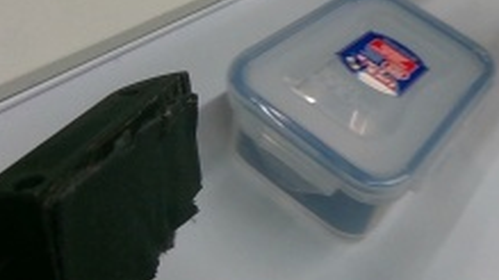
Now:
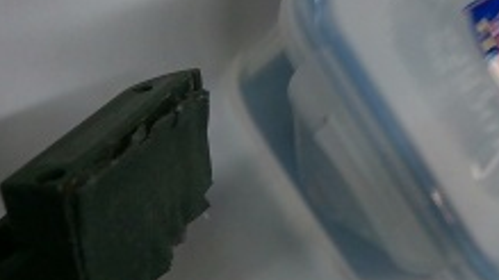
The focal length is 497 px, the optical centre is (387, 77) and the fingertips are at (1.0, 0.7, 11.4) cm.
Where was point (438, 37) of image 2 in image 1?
[319, 73]
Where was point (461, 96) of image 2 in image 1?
[338, 98]
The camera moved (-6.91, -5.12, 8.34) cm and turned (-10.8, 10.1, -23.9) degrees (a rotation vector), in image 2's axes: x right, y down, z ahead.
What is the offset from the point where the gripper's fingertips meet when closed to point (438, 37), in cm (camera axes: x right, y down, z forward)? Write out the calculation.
In image 1: (319, 73)
Lens distortion: small
With the camera's turn undone = (319, 73) rotated by (10.8, -10.1, 23.9) degrees = (254, -70)
Parallax in x = 254 - 438 = -184 px
Pixels from centre = 254 - 387 = -133 px
Depth = (focal length * move right - pixels from centre * move ahead) / parallax = (497 * (-6.91) - (-133) * 8.34) / (-184) = (-3434.27 - (-1109.22)) / (-184) = -2325.05 / (-184) = 12.6 cm
Right of the camera = (x - centre x) * depth / focal length = (438 - 387) * 12.6 / 497 = 1.3 cm
Down from the camera = (y - centre y) * depth / focal length = (37 - 77) * 12.6 / 497 = -1.0 cm
From the fingertips = (right, down, depth) - fingertips = (1.3, -1.0, 12.6) - (1.0, 0.7, 11.4) = (0.3, -1.7, 1.2) cm
Would closing now pinch that exact spot? no
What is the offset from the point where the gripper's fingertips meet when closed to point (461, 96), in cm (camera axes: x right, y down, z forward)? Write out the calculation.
In image 1: (338, 98)
Lens distortion: small
With the camera's turn undone = (338, 98) rotated by (10.8, -10.1, 23.9) degrees = (263, -36)
Parallax in x = 263 - 461 = -198 px
Pixels from centre = 263 - 387 = -124 px
Depth = (focal length * move right - pixels from centre * move ahead) / parallax = (497 * (-6.91) - (-124) * 8.34) / (-198) = (-3434.27 - (-1034.16)) / (-198) = -2400.11 / (-198) = 12.1 cm
Right of the camera = (x - centre x) * depth / focal length = (461 - 387) * 12.1 / 497 = 1.8 cm
Down from the camera = (y - centre y) * depth / focal length = (96 - 77) * 12.1 / 497 = 0.5 cm
From the fingertips = (right, down, depth) - fingertips = (1.8, 0.5, 12.1) - (1.0, 0.7, 11.4) = (0.8, -0.2, 0.7) cm
Would closing now pinch that exact spot? maybe
